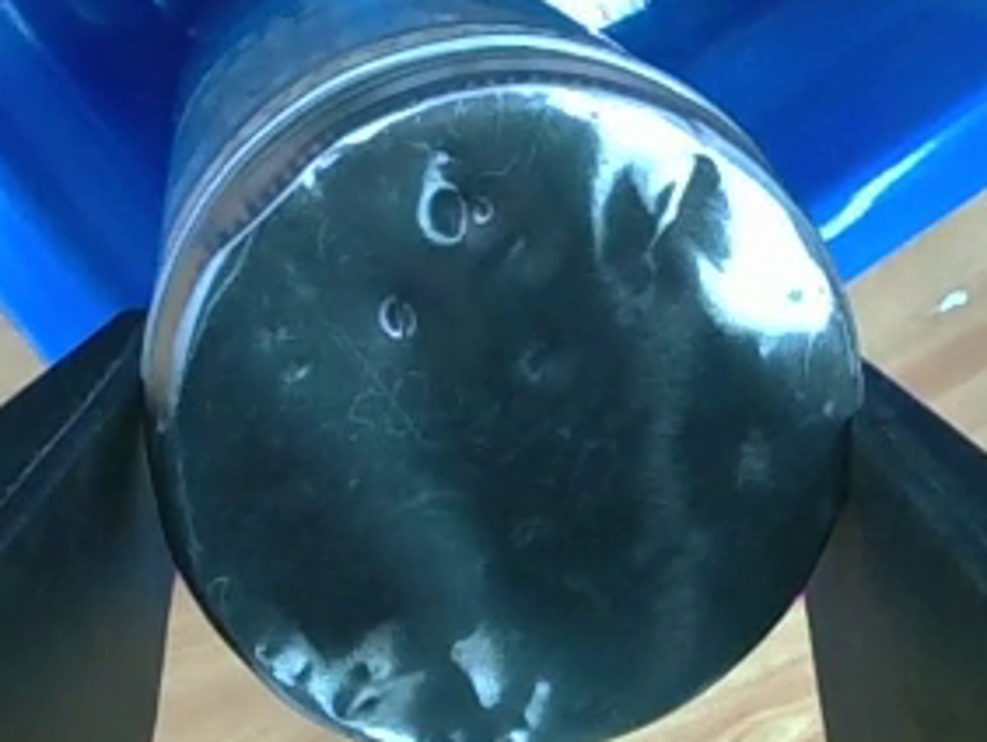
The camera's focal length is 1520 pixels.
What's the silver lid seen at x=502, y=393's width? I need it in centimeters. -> 5.4 cm
